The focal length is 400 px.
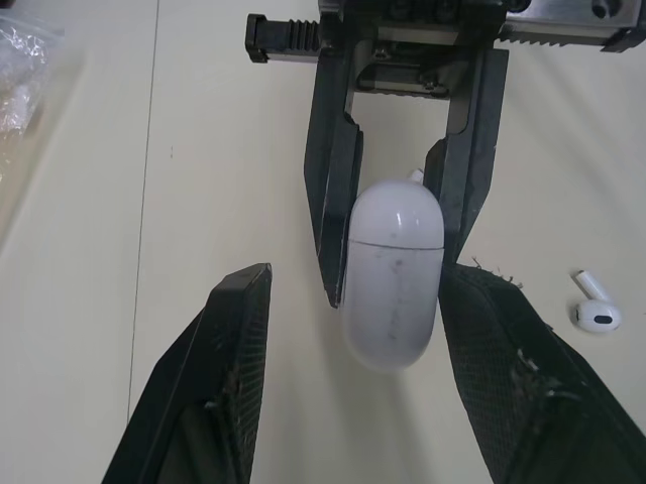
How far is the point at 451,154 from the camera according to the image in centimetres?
10.1

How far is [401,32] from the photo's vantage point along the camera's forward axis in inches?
4.22

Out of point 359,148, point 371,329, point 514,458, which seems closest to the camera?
point 514,458

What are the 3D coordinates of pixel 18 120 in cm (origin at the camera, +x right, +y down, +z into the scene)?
(-28.2, -11.3, 36.2)

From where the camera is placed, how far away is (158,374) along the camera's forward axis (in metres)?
0.065

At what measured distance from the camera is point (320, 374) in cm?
20.6

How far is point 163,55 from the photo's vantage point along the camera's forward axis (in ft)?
1.211

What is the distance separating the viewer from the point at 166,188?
0.978 feet

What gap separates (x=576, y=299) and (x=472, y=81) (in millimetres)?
141

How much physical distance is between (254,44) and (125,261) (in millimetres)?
209

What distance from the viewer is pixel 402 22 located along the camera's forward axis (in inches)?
4.11

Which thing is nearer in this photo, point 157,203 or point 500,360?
point 500,360

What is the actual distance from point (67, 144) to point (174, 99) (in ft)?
0.362

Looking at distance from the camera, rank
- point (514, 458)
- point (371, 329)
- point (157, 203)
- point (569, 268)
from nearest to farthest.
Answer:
point (514, 458), point (371, 329), point (569, 268), point (157, 203)

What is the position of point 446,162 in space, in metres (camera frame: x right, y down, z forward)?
(0.031, -0.020, 0.100)

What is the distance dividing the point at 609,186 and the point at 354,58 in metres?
0.175

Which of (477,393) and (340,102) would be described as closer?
(477,393)

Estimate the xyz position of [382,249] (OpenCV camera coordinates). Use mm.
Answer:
(13, 2, 87)

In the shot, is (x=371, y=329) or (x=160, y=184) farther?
(x=160, y=184)

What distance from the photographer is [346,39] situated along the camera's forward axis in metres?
0.112

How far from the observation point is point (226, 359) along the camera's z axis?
6.3 centimetres

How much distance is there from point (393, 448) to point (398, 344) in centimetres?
12.2

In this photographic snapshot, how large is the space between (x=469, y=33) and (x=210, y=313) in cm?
9.5
